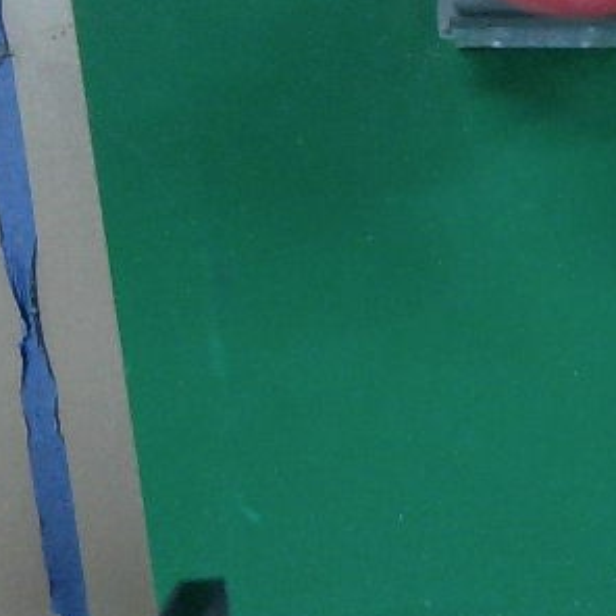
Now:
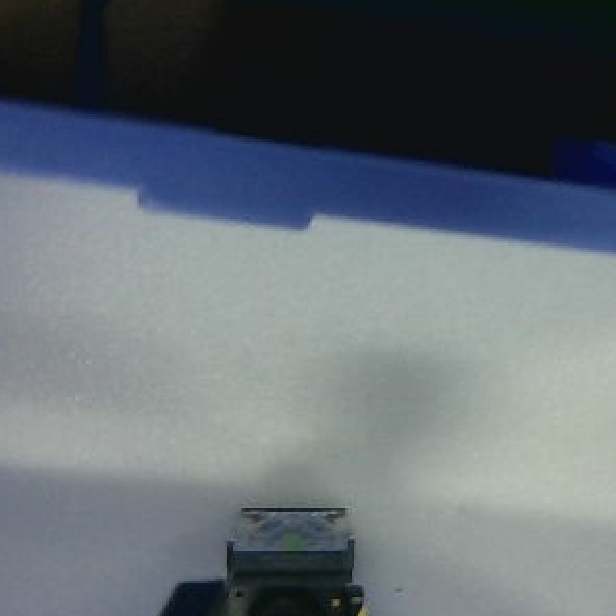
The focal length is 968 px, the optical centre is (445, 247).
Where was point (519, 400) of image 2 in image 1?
out of view
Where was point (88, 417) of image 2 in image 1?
out of view
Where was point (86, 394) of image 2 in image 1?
out of view
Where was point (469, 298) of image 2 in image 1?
out of view
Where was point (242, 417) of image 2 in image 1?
out of view
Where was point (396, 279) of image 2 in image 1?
out of view
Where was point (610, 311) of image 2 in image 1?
out of view
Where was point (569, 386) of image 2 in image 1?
out of view
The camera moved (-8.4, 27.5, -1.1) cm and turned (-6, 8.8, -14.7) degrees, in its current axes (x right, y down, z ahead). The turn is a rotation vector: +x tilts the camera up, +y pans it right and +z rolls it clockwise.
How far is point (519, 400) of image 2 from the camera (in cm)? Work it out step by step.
Same point in image 1: out of view, so can't triangulate
Depth by eye ≈ 32.2 cm
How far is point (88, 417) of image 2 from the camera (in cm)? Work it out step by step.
Same point in image 1: out of view, so can't triangulate
Depth by eye ≈ 30.5 cm
